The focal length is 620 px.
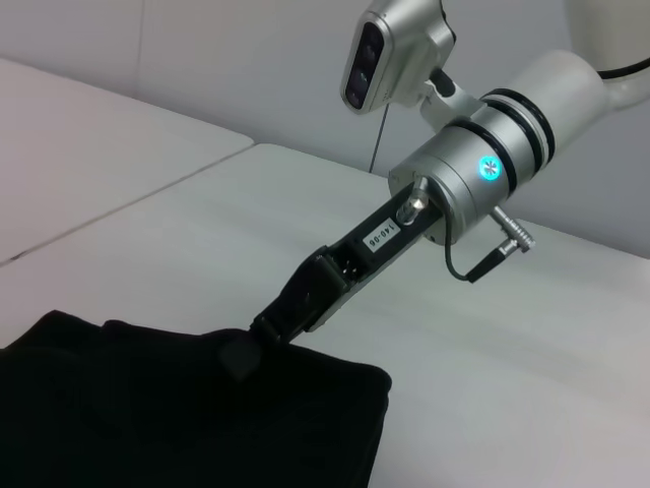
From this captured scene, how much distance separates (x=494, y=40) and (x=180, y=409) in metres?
0.628

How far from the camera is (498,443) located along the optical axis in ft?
1.322

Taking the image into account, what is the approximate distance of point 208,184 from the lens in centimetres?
70.0

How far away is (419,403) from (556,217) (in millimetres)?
506

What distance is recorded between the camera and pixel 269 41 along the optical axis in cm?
86.1

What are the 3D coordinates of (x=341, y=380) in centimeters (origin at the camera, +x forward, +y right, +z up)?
(41.6, 1.6, -9.0)

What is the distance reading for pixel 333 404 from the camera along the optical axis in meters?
0.394

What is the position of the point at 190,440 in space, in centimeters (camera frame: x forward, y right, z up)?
(34.5, -7.0, -10.7)

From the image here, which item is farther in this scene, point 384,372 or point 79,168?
point 79,168

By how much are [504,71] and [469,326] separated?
406 mm

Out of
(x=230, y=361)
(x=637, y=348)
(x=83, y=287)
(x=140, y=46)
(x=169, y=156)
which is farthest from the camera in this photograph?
(x=140, y=46)

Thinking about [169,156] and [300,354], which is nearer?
[300,354]

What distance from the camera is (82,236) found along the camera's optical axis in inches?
20.89

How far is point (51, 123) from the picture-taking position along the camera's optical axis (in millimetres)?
761

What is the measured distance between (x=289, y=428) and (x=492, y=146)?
202 millimetres

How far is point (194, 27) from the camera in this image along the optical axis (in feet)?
2.892

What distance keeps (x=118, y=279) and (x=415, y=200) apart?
10.01 inches

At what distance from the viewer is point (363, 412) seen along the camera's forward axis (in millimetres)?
393

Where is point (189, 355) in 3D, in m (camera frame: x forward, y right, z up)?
(0.399, -0.083, -0.070)

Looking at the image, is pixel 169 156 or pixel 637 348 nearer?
pixel 637 348

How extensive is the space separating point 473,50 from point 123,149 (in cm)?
45.4

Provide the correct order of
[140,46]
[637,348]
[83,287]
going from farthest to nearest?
[140,46] → [637,348] → [83,287]

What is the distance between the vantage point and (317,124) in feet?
2.915
